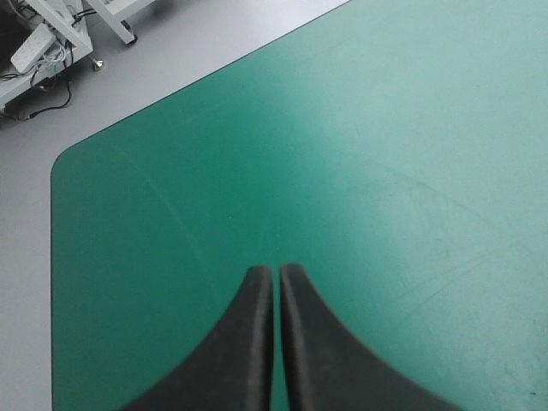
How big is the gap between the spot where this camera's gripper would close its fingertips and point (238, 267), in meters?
0.284

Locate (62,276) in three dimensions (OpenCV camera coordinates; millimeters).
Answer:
(-231, 102, 475)

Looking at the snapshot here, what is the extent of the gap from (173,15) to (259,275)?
2.229 metres

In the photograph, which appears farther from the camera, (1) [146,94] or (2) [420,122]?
(1) [146,94]

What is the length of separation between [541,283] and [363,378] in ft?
0.987

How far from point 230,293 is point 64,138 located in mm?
1862

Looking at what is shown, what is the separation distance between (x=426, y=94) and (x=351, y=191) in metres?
0.118

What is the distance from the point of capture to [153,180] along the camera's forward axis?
19.15 inches

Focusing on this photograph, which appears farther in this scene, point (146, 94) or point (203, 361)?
point (146, 94)

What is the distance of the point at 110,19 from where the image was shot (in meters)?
1.999

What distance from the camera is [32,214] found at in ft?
5.973

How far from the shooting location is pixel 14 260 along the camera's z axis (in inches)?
68.23

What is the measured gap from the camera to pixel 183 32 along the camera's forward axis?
201.9 centimetres

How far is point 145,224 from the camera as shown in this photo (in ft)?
1.517

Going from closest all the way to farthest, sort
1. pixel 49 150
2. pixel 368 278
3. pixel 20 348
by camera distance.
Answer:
1. pixel 368 278
2. pixel 20 348
3. pixel 49 150

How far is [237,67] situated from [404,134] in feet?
0.742

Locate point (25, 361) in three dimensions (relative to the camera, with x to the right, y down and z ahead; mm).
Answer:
(-853, 618, 1486)

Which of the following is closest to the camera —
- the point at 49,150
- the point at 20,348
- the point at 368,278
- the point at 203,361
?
the point at 203,361

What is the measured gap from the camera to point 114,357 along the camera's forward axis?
16.06 inches

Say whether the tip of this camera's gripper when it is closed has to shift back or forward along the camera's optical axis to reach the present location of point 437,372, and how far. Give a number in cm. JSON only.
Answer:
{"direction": "forward", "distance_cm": 18.5}

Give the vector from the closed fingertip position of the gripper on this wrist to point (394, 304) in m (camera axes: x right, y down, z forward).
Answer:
(0.095, 0.063, 0.214)

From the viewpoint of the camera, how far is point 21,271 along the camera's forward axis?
1.693 meters

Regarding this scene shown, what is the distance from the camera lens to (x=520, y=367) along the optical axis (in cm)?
28.8

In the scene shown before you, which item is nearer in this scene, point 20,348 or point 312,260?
point 312,260

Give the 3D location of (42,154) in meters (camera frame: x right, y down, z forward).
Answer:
(-1.060, -0.139, 1.986)

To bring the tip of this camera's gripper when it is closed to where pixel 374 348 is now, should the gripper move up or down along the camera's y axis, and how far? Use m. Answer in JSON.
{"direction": "down", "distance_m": 0.094}

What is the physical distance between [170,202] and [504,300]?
324mm
